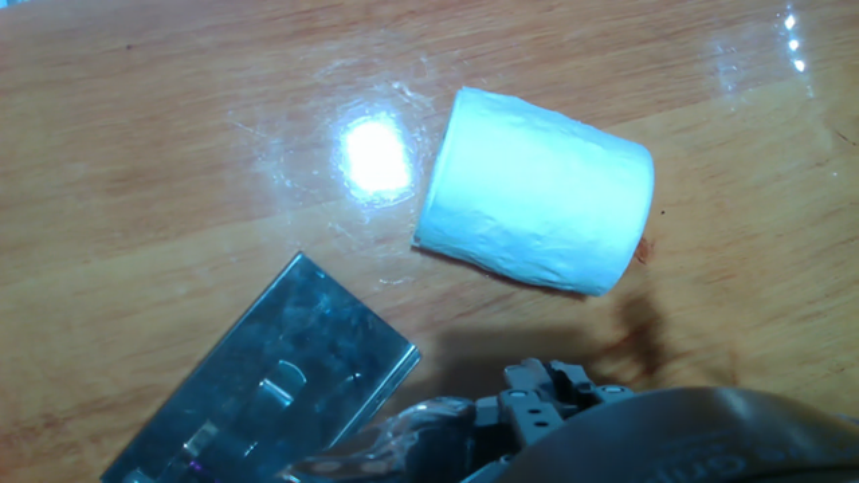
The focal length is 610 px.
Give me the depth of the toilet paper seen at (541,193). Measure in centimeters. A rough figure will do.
30 cm
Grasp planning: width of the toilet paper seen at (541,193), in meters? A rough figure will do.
0.11 m
